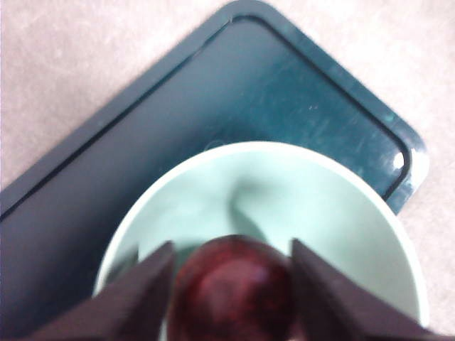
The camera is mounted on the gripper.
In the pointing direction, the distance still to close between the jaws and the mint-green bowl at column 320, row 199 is 2.3 cm.
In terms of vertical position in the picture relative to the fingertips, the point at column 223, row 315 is further down.
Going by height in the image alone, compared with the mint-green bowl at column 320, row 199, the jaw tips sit lower.
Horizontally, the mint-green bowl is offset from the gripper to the right.
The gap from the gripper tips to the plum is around 2.3 cm.
